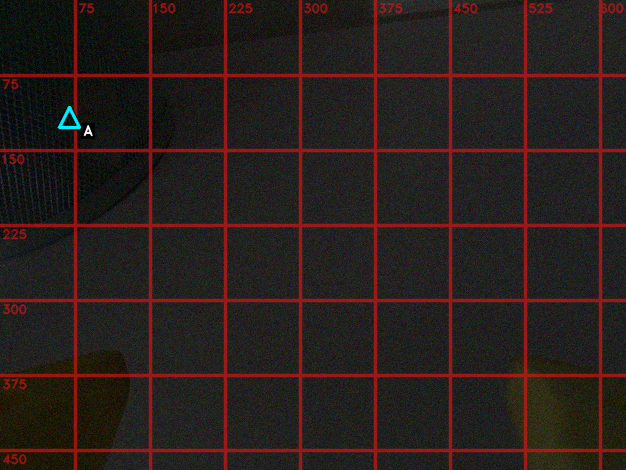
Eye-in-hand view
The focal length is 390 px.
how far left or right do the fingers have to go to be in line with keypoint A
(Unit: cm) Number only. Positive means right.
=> -14
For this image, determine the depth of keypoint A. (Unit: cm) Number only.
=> 22
